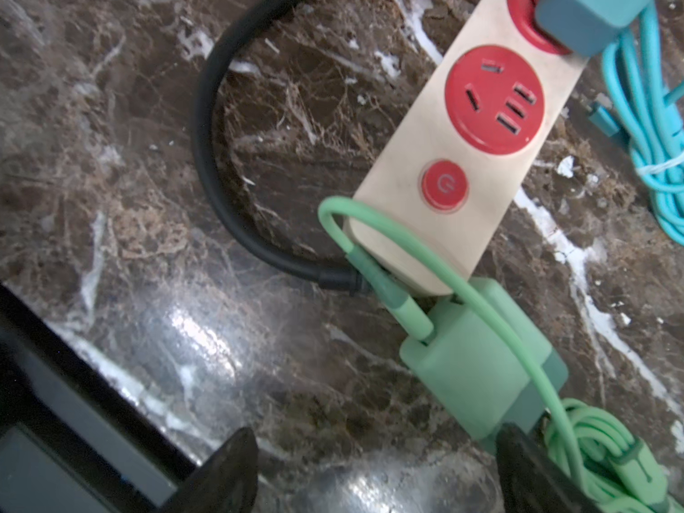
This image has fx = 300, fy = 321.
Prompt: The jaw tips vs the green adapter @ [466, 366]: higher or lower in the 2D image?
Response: The jaw tips are lower in the 2D image.

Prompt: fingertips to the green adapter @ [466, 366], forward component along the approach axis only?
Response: Approximately 1.2 cm.

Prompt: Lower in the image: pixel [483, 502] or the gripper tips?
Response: Pixel [483, 502] is lower in the image.

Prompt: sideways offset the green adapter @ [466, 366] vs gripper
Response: It comes to 2.9 cm right.

